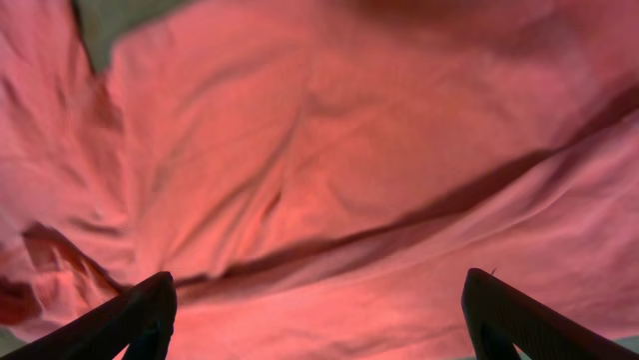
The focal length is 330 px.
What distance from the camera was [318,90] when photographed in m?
0.23

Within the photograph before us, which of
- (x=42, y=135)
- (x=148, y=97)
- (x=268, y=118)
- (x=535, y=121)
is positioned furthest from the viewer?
(x=42, y=135)

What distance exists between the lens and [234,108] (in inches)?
10.01

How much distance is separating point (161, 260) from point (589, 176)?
0.34m

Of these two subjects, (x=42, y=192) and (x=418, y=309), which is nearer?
(x=418, y=309)

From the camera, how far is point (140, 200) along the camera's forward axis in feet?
1.00

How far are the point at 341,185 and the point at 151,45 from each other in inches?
7.36

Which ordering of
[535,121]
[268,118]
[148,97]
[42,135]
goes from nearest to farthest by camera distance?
1. [535,121]
2. [268,118]
3. [148,97]
4. [42,135]

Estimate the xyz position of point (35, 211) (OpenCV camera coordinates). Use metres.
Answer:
(-0.308, 0.036, 0.351)

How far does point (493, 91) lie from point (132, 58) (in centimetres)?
27.0

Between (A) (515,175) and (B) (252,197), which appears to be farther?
(B) (252,197)

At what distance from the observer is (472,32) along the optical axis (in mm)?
196

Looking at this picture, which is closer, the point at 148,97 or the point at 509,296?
the point at 509,296

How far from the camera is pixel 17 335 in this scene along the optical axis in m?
0.41

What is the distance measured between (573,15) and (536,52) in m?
0.02

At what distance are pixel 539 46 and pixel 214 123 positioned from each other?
0.23 m

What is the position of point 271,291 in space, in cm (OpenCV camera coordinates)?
(-3.8, 9.5, 27.1)

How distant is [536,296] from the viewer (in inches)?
8.67

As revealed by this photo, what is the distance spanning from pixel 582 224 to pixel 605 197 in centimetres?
2.0

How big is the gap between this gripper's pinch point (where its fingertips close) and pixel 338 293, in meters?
0.18

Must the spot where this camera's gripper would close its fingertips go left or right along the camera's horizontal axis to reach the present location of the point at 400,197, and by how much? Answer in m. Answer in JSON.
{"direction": "right", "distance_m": 0.060}

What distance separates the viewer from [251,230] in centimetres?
27.5

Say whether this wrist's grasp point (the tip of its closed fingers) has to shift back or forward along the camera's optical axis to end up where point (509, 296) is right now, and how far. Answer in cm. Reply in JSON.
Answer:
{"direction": "back", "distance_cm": 2.0}

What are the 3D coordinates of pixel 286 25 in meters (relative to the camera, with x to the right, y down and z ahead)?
(-0.022, -0.108, 0.228)

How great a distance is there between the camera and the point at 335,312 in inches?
10.61

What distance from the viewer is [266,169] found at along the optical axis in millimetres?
258

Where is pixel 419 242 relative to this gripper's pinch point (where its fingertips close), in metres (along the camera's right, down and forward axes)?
(0.073, 0.010, 0.134)
